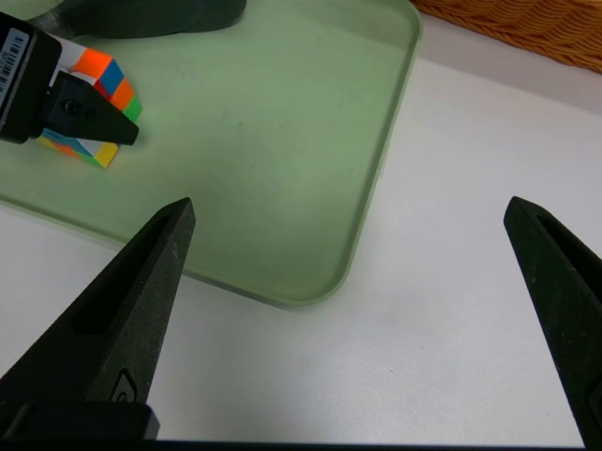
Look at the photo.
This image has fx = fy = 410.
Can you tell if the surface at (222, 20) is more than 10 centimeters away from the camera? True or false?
true
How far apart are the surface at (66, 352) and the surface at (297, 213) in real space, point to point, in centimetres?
22.5 centimeters
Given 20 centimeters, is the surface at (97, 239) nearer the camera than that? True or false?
false
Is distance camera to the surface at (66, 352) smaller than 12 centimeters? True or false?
true
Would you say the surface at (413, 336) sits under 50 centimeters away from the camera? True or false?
true
